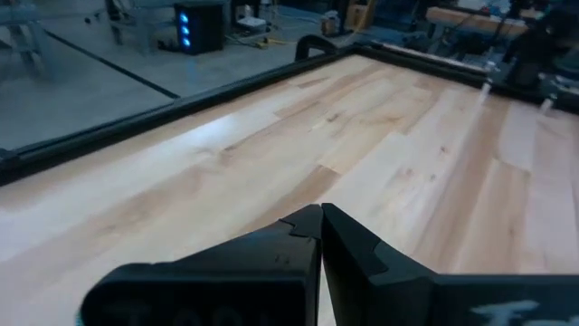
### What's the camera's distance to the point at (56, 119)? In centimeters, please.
Close to 189.3 centimeters.

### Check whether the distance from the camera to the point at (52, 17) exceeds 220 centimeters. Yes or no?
Yes.

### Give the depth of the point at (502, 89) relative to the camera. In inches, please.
Depth: 23.7 inches.

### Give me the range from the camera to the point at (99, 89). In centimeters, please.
231.5 centimeters from the camera.

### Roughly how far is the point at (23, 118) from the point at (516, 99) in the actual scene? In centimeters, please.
Best guess: 253.7 centimeters.

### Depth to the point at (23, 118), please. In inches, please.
It's roughly 73.5 inches from the lens.

